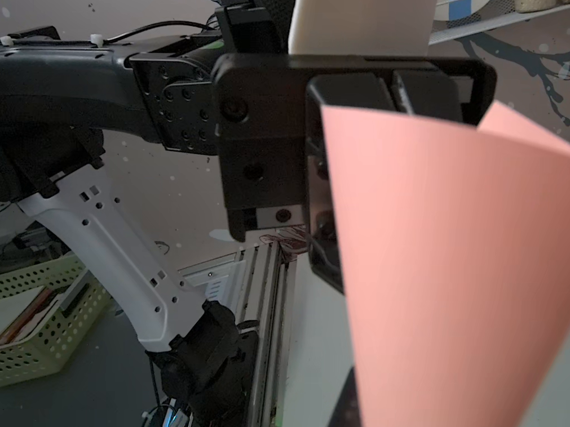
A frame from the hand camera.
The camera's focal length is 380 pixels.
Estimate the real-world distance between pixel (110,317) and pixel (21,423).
approximately 17.6 centimeters
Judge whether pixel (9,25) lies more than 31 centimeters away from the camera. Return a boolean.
true
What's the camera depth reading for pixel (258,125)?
approximately 12.5 centimeters
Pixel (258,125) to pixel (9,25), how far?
approximately 71.2 centimeters
